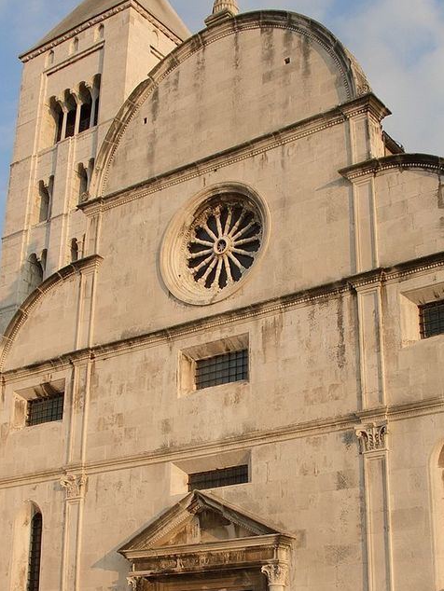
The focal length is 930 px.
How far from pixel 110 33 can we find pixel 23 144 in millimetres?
5886

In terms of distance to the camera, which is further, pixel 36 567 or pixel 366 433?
pixel 36 567

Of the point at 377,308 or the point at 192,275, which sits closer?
the point at 377,308

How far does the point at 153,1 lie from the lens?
41.2m

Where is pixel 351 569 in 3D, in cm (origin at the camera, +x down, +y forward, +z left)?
(462, 1542, -218)

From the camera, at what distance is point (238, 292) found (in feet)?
63.2

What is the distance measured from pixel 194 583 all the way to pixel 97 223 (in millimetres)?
9463

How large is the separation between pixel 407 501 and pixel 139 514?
599 centimetres

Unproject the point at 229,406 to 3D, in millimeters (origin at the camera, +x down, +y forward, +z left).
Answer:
(2191, 18260, -154)

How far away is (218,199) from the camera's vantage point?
20.9 metres

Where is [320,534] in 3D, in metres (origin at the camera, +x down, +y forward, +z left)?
(4.17, 15.99, -1.71)

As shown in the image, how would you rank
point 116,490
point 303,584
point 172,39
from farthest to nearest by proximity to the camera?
point 172,39 > point 116,490 > point 303,584

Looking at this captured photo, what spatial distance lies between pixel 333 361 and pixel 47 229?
22.8 metres

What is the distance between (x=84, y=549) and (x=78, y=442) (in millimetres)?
2369

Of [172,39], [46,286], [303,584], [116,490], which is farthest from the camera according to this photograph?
[172,39]

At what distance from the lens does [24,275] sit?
37570 millimetres

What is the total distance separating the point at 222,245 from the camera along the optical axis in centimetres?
2050

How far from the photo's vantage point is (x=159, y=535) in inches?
701

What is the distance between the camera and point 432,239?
16866 millimetres

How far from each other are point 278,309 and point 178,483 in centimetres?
404

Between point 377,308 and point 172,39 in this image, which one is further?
point 172,39

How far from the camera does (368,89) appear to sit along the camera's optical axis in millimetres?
18933

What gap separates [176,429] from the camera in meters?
18.9
